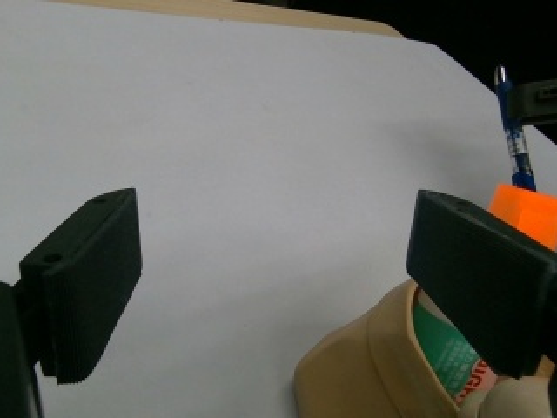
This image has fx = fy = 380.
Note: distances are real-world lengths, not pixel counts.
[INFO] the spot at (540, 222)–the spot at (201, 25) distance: 34 centimeters
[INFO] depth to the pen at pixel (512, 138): 30 centimeters
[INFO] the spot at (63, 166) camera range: 20 centimeters
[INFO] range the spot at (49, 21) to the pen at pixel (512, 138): 37 centimeters
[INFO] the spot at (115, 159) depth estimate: 22 centimeters
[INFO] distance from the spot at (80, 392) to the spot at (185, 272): 7 centimeters
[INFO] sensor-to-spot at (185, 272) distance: 19 centimeters
